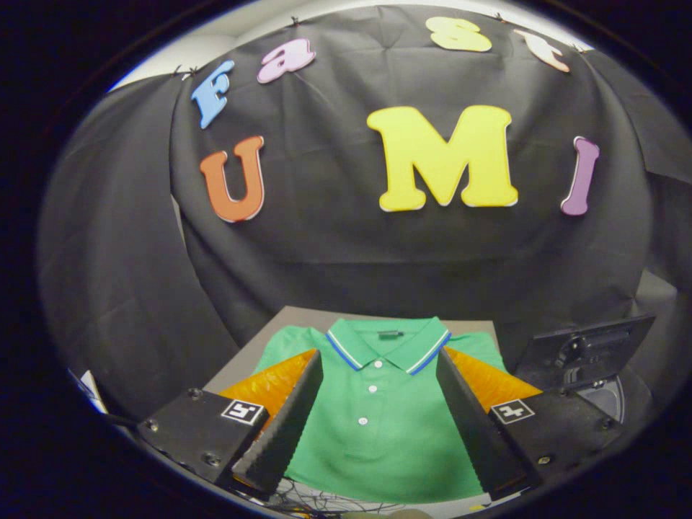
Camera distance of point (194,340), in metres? approx. 0.786m
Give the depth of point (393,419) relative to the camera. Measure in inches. approx. 6.4in
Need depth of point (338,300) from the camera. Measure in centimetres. approx. 75.0cm
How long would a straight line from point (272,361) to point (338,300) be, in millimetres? approx. 504mm
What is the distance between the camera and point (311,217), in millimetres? approx. 661mm
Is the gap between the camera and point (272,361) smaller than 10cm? no
